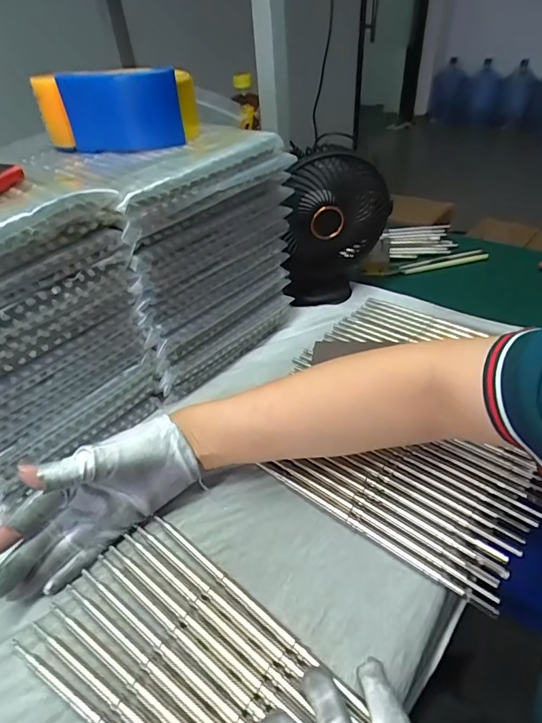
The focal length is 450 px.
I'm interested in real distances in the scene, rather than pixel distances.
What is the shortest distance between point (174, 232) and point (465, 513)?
0.33 meters

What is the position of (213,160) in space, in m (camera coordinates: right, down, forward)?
(-0.048, -0.167, 0.373)

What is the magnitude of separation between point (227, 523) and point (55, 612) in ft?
0.44

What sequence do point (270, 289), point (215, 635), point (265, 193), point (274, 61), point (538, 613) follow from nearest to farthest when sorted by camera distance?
point (215, 635) < point (265, 193) < point (270, 289) < point (274, 61) < point (538, 613)

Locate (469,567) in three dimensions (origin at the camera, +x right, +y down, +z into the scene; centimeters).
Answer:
(13.7, 14.2, 30.9)

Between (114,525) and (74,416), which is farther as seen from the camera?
(74,416)

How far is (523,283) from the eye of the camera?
60.2 centimetres

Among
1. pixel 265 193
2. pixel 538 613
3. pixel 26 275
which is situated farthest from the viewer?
pixel 538 613

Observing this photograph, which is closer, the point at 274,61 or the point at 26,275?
the point at 26,275

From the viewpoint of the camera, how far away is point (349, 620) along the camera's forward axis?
29.4 cm

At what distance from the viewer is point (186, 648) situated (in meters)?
0.29

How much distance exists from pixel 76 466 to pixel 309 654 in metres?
0.19

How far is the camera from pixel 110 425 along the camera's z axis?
438 mm

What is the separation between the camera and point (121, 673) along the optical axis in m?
0.28

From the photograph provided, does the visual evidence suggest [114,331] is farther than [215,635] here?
Yes

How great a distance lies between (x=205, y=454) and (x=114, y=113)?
309 mm

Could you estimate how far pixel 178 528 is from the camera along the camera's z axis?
35.8 centimetres

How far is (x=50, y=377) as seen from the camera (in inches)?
14.29

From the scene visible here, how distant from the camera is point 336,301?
59.3 cm

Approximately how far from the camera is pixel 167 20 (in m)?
0.88

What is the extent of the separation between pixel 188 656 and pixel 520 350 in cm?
27.7

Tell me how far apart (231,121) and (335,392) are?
437mm

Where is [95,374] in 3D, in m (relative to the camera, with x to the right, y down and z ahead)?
(-0.155, 0.011, 0.397)
